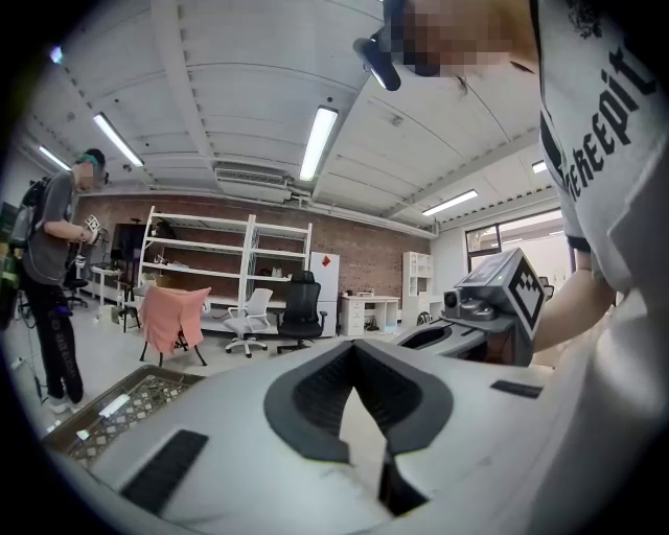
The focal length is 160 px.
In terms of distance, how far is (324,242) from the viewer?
128.26 inches

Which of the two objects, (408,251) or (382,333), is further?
(408,251)

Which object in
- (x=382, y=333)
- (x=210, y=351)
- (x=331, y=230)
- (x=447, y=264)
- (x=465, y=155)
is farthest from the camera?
(x=447, y=264)

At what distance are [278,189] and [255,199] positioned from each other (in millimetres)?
654

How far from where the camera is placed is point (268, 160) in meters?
2.057

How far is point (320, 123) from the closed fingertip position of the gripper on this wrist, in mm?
1882

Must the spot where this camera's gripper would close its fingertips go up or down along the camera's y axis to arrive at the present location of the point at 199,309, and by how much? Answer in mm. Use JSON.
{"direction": "down", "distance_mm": 332}

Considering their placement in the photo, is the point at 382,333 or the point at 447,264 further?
the point at 447,264

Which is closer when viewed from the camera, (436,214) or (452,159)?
(452,159)

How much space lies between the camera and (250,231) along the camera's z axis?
85.45 inches

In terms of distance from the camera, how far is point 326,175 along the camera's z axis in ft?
7.732

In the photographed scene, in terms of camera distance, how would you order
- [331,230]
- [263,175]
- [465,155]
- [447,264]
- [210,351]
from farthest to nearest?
[447,264], [331,230], [263,175], [465,155], [210,351]

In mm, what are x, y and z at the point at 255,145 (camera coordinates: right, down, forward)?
(-1261, -1729, 1733)

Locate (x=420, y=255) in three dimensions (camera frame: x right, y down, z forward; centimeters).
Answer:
(203.0, -34.8, 404.4)

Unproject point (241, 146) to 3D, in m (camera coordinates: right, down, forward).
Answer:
(-1.481, -1.749, 1.712)

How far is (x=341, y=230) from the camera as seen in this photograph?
3.424 m

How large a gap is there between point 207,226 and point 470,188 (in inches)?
189.37

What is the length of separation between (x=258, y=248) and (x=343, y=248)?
1706 millimetres

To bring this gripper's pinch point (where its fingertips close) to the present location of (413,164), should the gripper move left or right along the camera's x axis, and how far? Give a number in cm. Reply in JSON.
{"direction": "right", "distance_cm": 103.4}

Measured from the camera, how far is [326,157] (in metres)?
2.050

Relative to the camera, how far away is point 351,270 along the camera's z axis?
3426mm

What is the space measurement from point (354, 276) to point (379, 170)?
2.122 metres

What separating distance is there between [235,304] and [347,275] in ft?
7.114

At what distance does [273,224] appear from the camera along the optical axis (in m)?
2.896

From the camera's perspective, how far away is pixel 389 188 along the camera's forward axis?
2.797 m

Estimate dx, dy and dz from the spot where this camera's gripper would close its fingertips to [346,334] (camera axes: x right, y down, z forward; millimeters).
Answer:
(15, 1160, 2652)

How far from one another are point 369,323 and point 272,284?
2.077m
